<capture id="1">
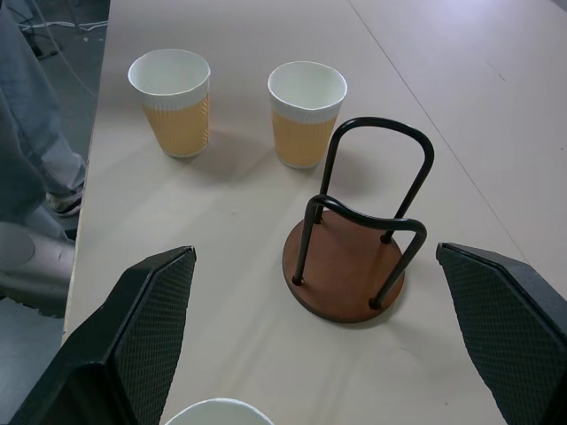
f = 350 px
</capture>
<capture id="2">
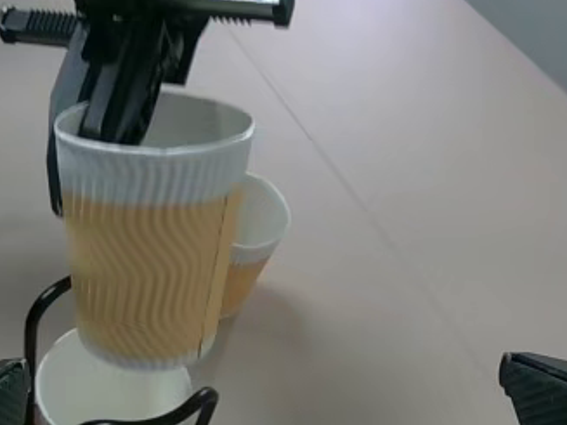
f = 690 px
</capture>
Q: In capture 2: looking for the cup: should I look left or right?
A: Left
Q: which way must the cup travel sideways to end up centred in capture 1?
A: Right
